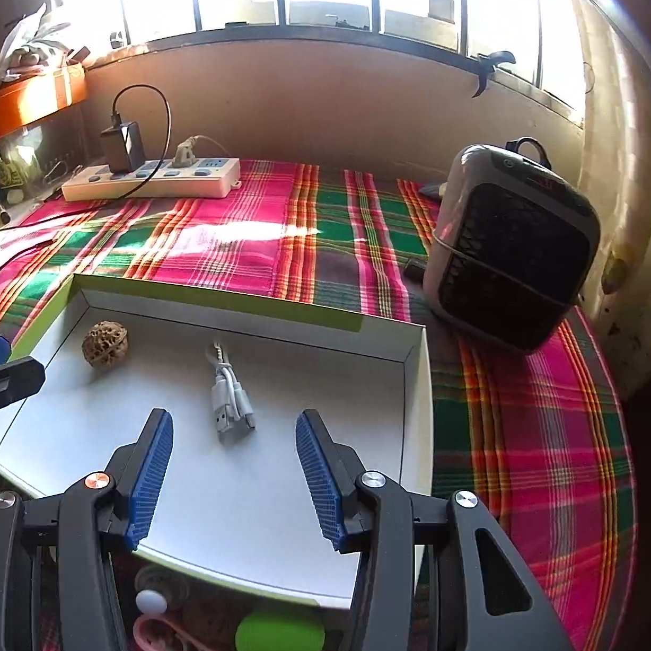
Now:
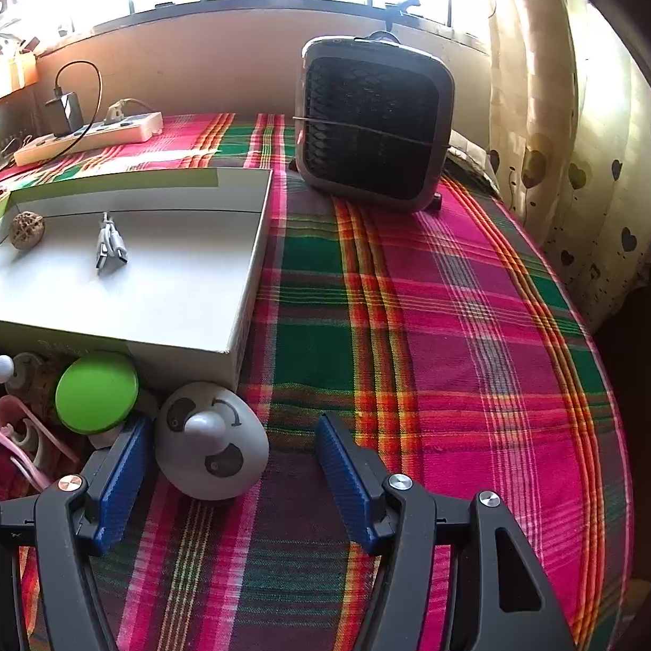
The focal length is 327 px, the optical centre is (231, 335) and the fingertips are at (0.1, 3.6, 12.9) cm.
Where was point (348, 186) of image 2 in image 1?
[476, 329]
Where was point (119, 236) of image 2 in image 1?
[243, 391]
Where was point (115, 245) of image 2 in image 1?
[243, 408]
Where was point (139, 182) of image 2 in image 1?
[254, 306]
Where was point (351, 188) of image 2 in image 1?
[479, 331]
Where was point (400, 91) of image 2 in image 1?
[552, 239]
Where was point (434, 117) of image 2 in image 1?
[578, 277]
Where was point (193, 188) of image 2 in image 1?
[325, 328]
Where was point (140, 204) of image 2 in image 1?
[253, 329]
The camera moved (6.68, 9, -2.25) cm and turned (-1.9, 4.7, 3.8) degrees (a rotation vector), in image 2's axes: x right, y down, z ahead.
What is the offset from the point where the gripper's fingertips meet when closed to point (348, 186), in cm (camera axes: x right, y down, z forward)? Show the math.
Match in image 1: (476, 329)
Lens distortion: too large to triangulate
Depth by eye ≈ 21.8 cm
Right of the camera ≈ 8.8 cm
Down from the camera ≈ -11.3 cm
Offset = (right, down, depth) − fingertips = (8.8, -11.3, 21.8) − (0.1, 3.6, 12.9) = (8.7, -14.9, 8.9) cm
Between the fingers? no
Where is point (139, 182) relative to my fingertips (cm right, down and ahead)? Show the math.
Match in image 1: (254, 306)
Lens distortion: too large to triangulate
Depth by eye ≈ 21.5 cm
Right of the camera ≈ -6.7 cm
Down from the camera ≈ -11.3 cm
Offset = (right, down, depth) − fingertips = (-6.7, -11.3, 21.5) − (0.1, 3.6, 12.9) = (-6.8, -14.9, 8.6) cm
Between the fingers? no
